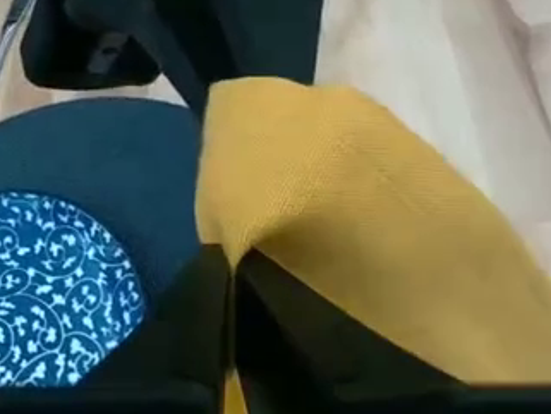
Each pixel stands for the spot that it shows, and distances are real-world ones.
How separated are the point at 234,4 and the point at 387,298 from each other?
0.245 ft

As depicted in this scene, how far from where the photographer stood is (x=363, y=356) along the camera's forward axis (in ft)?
0.218

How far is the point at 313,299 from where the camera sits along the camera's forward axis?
8.2 centimetres

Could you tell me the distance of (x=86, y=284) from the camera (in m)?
0.348

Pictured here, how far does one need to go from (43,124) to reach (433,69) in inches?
11.75

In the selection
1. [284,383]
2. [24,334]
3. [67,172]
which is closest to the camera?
[284,383]

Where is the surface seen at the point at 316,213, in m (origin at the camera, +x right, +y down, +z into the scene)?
(0.007, 0.001, 0.106)

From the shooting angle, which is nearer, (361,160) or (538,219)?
(361,160)

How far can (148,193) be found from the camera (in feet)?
1.261

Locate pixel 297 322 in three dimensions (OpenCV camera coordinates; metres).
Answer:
(0.002, 0.015, 0.074)

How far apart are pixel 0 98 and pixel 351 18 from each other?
0.974 feet

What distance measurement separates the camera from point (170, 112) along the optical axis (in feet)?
1.335

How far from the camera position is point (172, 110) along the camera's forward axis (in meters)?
0.408

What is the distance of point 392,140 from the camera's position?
0.116 meters

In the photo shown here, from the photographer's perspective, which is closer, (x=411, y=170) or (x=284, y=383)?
(x=284, y=383)

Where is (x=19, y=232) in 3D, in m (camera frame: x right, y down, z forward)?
(-0.177, 0.019, 0.360)

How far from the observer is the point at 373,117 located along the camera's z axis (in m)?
0.114

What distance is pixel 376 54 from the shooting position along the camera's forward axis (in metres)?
0.436

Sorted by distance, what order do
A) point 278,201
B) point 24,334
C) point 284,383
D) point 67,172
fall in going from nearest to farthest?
point 284,383, point 278,201, point 24,334, point 67,172

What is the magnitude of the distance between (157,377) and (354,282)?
65 mm

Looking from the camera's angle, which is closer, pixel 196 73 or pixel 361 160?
pixel 361 160

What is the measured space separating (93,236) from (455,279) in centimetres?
27.9
